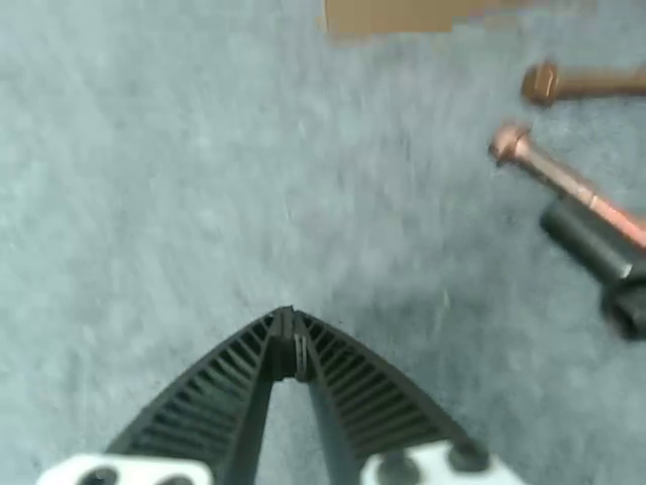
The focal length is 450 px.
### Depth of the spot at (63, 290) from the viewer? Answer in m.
Around 0.198 m

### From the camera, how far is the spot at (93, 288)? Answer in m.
Around 0.197 m

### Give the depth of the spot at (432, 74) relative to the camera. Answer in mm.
Around 229 mm

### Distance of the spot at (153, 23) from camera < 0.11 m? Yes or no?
No

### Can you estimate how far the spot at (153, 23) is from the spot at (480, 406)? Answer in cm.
Around 25.8 cm

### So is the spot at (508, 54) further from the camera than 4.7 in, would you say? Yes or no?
Yes

